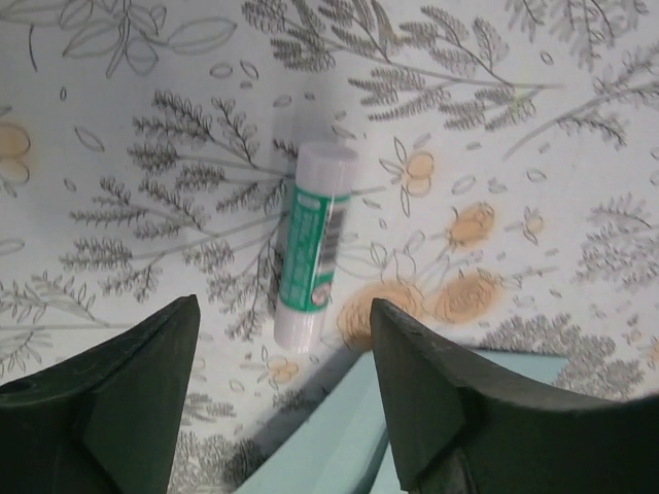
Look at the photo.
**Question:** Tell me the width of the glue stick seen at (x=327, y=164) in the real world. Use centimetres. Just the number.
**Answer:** 1.7

